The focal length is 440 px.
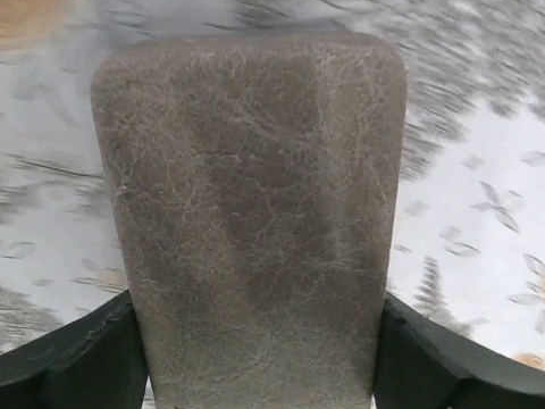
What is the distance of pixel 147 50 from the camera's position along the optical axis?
0.089 metres

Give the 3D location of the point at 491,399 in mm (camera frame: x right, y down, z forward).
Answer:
(31, 27, 61)

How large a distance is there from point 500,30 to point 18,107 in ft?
0.437

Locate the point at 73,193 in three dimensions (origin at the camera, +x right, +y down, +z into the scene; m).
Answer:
(-0.061, -0.003, 0.135)

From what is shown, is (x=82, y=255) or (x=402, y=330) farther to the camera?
(x=82, y=255)

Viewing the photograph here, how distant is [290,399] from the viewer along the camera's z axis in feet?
0.401

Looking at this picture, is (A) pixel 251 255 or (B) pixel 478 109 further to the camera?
(B) pixel 478 109

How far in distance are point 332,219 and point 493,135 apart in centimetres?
6.6

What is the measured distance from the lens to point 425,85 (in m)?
0.126

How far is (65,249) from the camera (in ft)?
0.471

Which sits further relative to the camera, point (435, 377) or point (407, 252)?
point (407, 252)

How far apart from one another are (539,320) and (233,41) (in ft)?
0.495

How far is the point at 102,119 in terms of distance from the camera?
9.0cm

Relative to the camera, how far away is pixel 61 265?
14.6 cm

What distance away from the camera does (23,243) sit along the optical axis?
0.142m

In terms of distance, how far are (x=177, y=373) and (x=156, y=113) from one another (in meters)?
0.070

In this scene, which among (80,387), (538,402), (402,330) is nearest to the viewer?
(538,402)

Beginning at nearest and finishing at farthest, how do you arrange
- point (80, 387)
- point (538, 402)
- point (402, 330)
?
point (538, 402)
point (80, 387)
point (402, 330)

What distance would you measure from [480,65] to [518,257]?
0.223ft

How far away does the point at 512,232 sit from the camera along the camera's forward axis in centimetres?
14.7

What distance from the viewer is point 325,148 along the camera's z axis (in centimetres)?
9.4

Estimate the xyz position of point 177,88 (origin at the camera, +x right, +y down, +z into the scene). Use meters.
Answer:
(-0.019, -0.023, 0.088)
